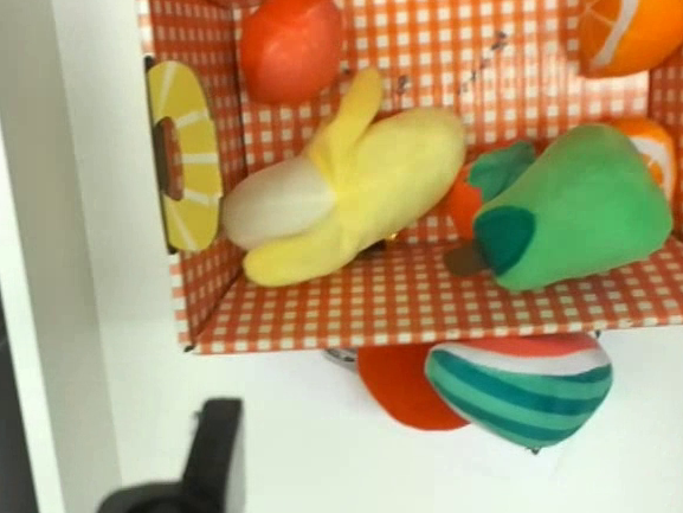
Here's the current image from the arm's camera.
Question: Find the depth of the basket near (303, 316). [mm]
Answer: 403 millimeters.

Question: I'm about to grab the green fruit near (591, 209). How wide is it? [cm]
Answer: 7.7 centimeters.

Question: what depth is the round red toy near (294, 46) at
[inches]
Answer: 16.1 inches.

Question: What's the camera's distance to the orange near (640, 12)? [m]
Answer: 0.390 meters.

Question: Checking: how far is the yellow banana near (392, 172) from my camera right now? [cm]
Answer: 40.9 centimeters.

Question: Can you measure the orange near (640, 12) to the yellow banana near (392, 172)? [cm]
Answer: 13.0 centimeters.

